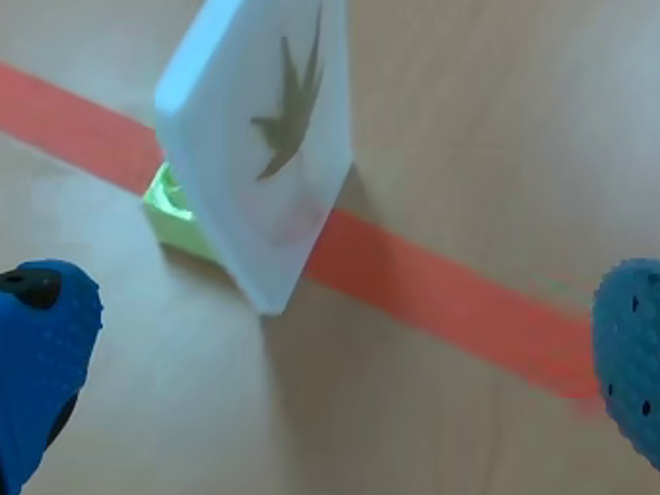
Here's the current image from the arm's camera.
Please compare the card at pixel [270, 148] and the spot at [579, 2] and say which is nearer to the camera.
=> the card at pixel [270, 148]
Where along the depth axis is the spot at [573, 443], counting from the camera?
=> 16.7 centimetres
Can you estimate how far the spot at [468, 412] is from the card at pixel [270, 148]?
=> 7.7 centimetres
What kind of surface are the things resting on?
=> A tan, wood-look surface
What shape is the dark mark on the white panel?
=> It is a spiky shape with several pointed tips, a bit like a leaf or a bird.
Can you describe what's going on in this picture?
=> A white panel with a dark, pointed cut-out or marking stands tilted next to a small light green object on a tan surface. A red stripe runs diagonally across the surface beneath them. Two blue, textured gripper fingers show at the left and right edges.
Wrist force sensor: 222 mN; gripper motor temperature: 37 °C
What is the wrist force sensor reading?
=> 222 mN
